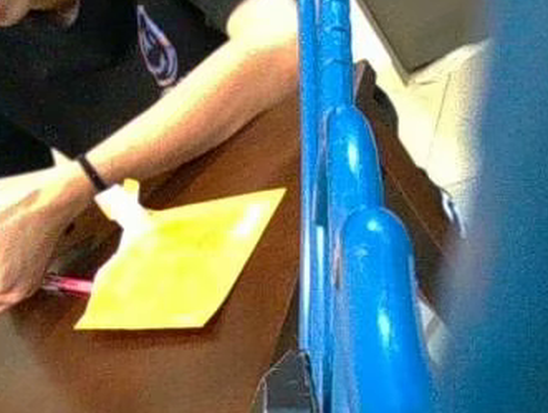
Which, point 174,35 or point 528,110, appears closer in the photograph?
point 528,110

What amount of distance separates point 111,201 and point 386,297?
0.471m

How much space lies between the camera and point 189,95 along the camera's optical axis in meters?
0.560

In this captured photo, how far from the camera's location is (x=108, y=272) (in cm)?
48.2

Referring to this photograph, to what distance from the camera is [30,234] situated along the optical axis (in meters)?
0.541

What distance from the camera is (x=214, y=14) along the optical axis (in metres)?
0.616

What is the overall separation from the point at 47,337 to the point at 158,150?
6.90 inches

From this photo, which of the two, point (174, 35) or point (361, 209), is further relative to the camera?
point (174, 35)

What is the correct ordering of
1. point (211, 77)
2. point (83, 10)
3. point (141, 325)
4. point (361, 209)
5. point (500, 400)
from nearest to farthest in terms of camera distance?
point (500, 400)
point (361, 209)
point (141, 325)
point (211, 77)
point (83, 10)

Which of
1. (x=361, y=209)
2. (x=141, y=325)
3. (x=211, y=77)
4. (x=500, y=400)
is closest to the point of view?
(x=500, y=400)

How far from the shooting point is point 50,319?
1.778 feet

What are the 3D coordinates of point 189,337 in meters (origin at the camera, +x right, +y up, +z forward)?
(-0.048, -0.074, 0.376)

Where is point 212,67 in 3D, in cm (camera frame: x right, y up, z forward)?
(-4.9, 11.3, 55.9)

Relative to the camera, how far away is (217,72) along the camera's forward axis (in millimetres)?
556

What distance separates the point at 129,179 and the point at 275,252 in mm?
188

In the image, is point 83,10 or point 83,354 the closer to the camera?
point 83,354

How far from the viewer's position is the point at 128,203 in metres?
0.508

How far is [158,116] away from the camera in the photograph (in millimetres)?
563

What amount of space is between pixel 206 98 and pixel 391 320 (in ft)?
1.700

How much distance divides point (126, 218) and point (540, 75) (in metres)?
0.468

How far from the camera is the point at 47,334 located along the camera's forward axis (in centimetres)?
52.3

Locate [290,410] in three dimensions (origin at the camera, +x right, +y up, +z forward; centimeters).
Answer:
(0.2, -2.4, 7.8)

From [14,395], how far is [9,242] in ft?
0.405
